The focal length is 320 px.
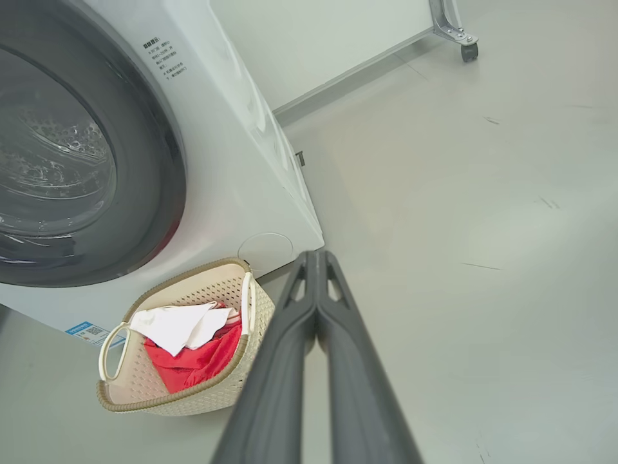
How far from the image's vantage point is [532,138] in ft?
1.974

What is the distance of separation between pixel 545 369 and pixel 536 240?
193 mm

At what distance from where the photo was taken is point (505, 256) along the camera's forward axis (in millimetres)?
484

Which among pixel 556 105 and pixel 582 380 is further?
pixel 556 105

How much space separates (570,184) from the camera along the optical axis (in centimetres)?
50.8

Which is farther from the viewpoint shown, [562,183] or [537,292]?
[562,183]

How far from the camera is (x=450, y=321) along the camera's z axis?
1.513ft

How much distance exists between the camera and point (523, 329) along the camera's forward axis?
1.353 ft

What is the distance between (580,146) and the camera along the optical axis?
1.778ft

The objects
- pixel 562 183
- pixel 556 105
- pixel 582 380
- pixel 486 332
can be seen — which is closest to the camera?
pixel 582 380

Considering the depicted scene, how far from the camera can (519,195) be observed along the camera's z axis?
0.538m

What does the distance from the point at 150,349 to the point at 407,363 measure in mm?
402

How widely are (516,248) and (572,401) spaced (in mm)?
216

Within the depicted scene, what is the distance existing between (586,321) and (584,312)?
1.1 centimetres

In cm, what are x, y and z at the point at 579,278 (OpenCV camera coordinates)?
(36.0, 6.1, 41.9)

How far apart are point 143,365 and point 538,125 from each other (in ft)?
2.735

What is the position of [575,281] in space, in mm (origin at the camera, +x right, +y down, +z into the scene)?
(354, 66, 419)

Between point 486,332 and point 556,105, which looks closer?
point 486,332

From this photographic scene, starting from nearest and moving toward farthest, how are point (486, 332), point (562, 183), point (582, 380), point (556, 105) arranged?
point (582, 380) < point (486, 332) < point (562, 183) < point (556, 105)

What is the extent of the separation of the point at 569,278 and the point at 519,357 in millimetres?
133

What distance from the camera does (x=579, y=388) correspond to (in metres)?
0.350

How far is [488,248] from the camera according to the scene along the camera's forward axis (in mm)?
506

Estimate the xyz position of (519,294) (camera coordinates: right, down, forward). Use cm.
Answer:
(29.2, 8.7, 44.2)
